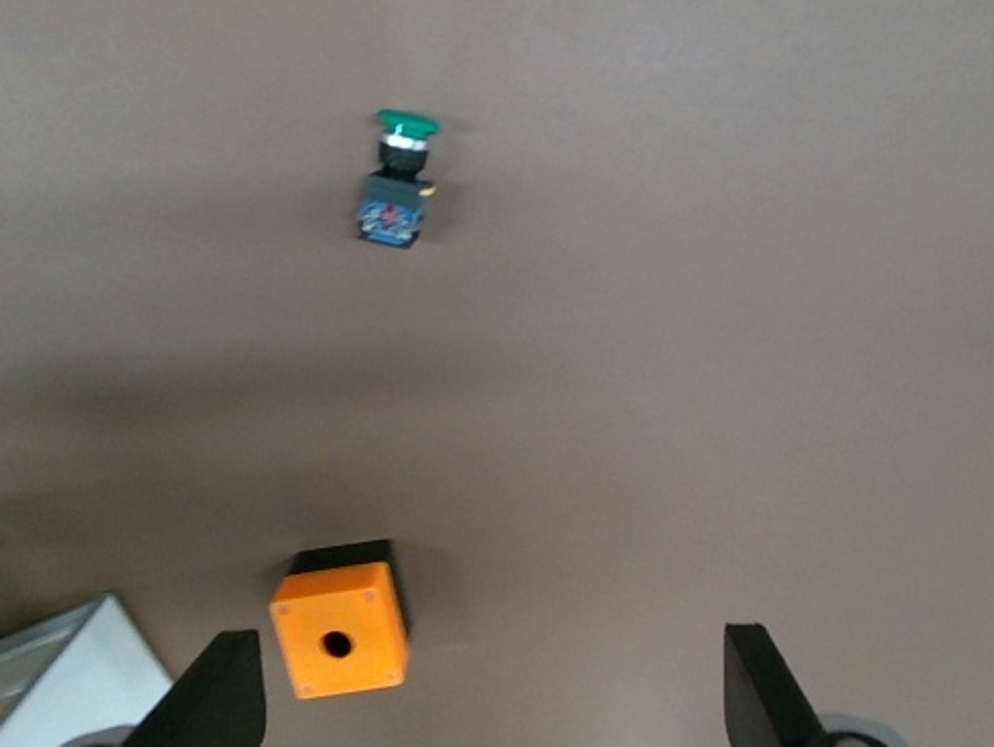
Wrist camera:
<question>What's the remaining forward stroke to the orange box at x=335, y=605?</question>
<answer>33.8 cm</answer>
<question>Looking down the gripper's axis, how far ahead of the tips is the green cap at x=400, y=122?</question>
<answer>31.8 cm</answer>
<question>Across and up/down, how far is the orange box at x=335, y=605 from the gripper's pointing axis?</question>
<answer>Left by 12.4 cm; down by 14.5 cm</answer>
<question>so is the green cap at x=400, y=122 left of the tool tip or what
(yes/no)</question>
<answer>Yes</answer>
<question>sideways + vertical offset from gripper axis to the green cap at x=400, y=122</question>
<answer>Left by 7.2 cm; up by 16.0 cm</answer>
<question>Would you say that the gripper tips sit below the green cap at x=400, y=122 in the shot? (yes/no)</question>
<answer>Yes</answer>
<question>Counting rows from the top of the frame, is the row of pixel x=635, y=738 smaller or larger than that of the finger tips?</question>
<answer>Larger</answer>
